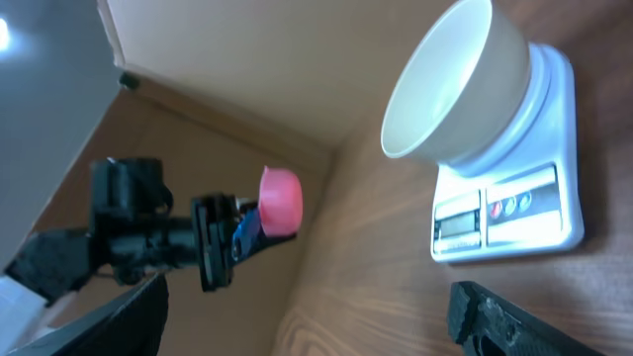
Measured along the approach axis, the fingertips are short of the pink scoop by 8.0 inches.
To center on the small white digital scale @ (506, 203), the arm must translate right.
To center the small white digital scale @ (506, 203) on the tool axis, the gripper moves 6.3 inches right and 2.3 inches down.
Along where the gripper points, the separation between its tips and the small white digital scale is 6.4 inches.
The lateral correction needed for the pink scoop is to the left.
